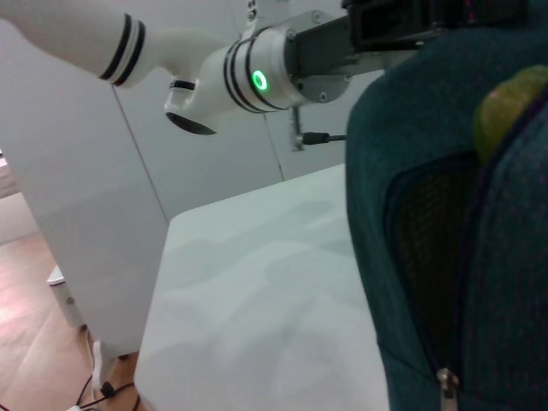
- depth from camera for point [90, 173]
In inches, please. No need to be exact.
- approximately 60 inches
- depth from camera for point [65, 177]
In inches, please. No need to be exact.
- approximately 60 inches
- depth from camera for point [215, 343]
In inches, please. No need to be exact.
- approximately 16 inches
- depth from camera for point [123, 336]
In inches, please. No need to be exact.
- approximately 68 inches
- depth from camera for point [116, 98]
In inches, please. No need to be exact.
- approximately 57 inches
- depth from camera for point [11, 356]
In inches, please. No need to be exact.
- approximately 80 inches
